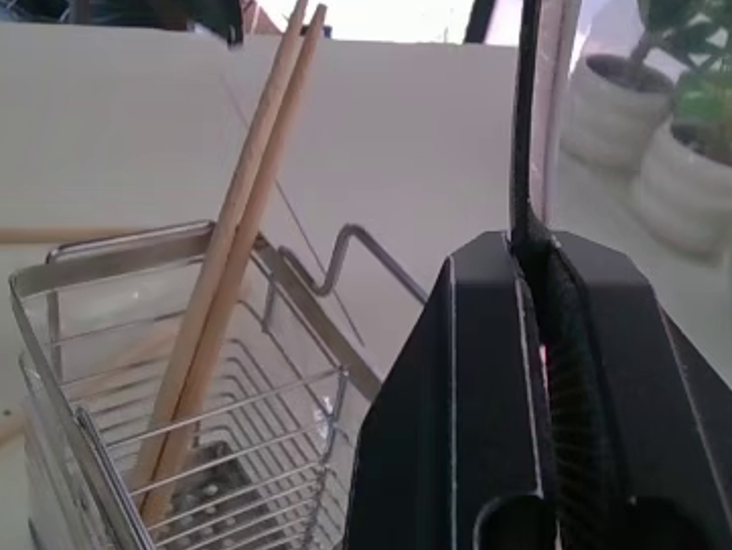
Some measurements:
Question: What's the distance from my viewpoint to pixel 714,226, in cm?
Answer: 59.4 cm

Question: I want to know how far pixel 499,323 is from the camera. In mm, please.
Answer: 72 mm

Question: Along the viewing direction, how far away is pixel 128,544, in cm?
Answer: 18.1 cm

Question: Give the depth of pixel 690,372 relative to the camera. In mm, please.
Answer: 68 mm

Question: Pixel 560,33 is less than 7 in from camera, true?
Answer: yes

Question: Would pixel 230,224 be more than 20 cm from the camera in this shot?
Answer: yes

